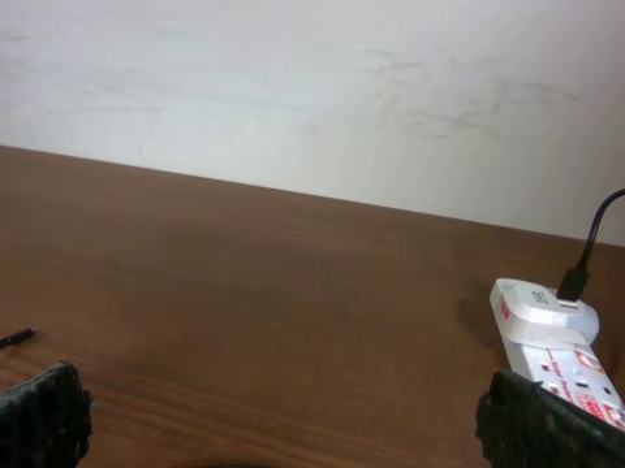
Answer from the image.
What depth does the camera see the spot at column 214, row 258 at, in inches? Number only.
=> 17.9
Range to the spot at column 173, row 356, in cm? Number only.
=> 32.4
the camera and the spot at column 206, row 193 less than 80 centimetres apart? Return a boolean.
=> True
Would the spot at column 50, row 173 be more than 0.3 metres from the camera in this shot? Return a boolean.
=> True
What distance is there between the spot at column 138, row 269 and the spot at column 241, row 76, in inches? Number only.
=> 11.9
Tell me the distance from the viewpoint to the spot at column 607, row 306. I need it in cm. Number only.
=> 46.6
